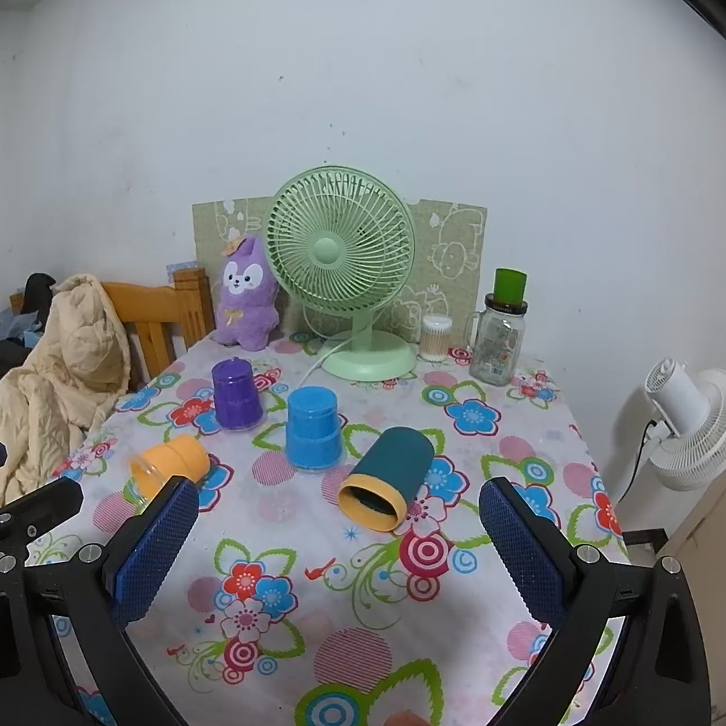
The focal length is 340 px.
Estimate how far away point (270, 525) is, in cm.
31.5
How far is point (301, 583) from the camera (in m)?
0.260
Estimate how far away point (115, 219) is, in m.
0.670
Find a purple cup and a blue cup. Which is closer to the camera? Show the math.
Purple cup: at (236, 394), depth ≈ 41.7 cm
Blue cup: at (313, 428), depth ≈ 35.4 cm
Comparison: 35.4 < 41.7
Closer to the camera: blue cup
